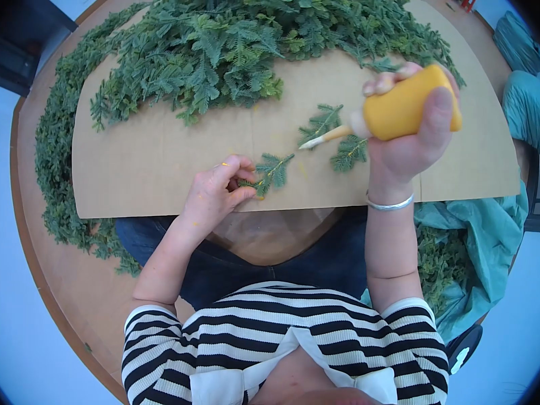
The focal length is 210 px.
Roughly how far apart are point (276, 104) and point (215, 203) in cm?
17.3

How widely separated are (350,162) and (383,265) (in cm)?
15.3

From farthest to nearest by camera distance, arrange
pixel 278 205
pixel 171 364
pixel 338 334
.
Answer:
pixel 278 205 → pixel 338 334 → pixel 171 364

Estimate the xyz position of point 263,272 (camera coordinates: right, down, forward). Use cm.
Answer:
(-1.3, 15.6, 44.7)

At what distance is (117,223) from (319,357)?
1.575ft

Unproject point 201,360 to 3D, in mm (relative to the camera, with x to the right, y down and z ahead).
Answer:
(-72, 169, 165)

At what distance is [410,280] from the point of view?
9.12 inches

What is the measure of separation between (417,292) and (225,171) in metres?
0.309

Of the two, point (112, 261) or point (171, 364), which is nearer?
point (171, 364)

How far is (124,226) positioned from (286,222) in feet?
1.340

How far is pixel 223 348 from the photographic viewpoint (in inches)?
7.22

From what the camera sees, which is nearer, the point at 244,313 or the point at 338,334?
the point at 338,334

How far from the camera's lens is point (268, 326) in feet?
0.737

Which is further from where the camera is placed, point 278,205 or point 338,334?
point 278,205

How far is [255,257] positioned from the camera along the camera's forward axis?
1.802 feet

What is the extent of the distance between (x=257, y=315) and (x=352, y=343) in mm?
123

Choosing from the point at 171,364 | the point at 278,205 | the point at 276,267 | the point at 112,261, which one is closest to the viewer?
the point at 171,364

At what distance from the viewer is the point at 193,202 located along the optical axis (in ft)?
0.793

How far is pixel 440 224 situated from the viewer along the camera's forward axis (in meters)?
0.470

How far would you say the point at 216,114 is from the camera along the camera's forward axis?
0.983ft

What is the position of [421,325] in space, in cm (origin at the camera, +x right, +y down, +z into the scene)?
(18.5, 14.6, 16.8)

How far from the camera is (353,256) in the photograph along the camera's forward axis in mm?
425

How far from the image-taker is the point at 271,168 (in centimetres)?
28.9
